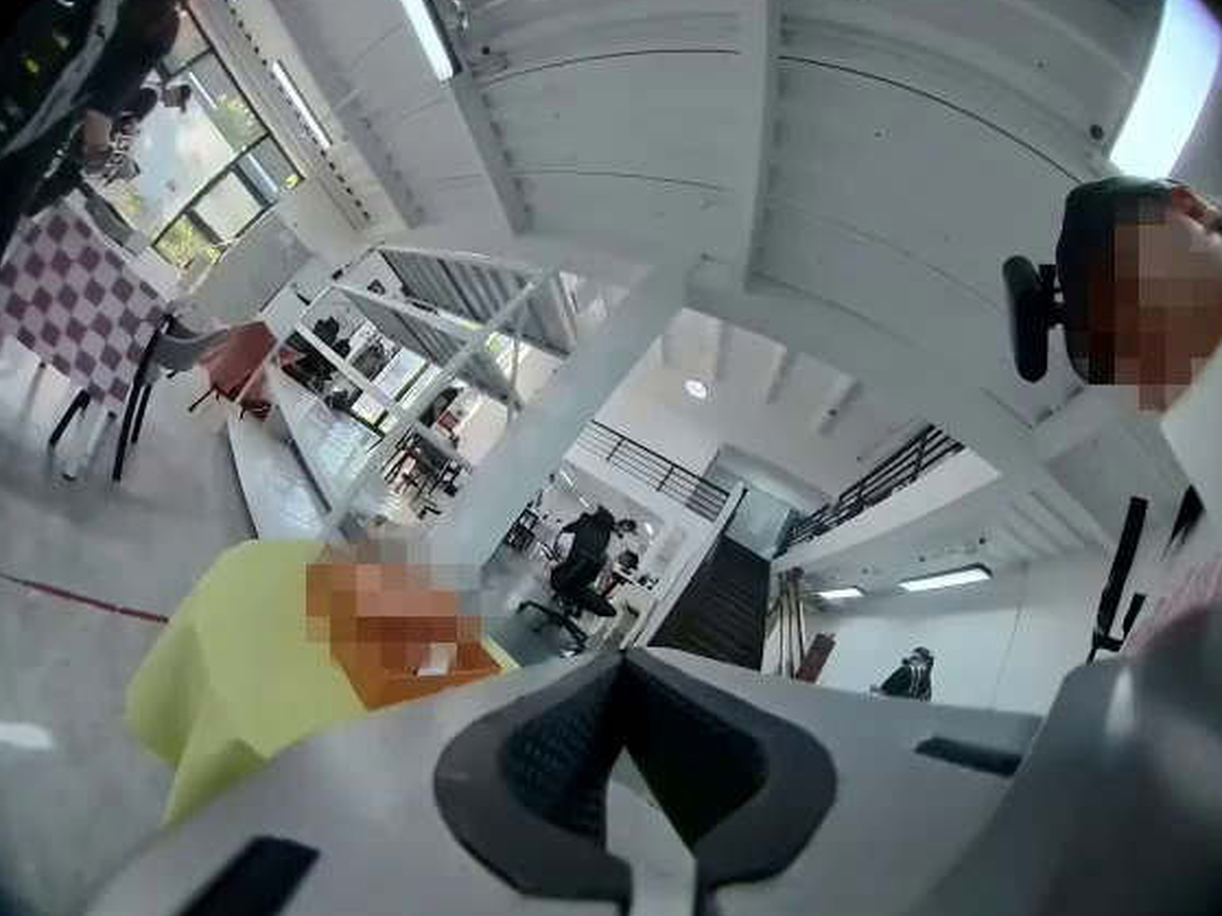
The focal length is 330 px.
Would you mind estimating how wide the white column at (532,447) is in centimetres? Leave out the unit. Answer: 28
